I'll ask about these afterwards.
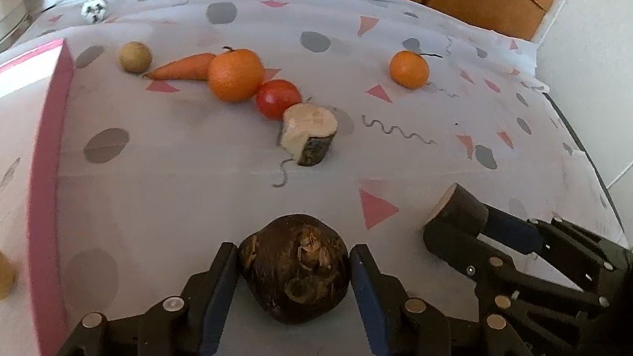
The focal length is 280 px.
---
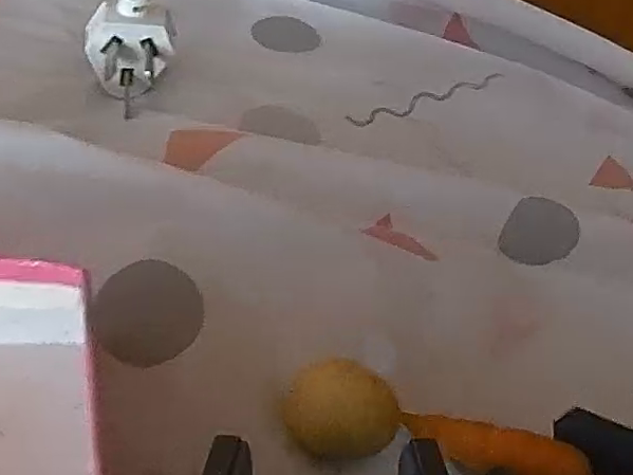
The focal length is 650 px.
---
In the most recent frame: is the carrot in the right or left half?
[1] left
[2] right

2

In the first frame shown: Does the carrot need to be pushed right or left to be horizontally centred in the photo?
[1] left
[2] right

2

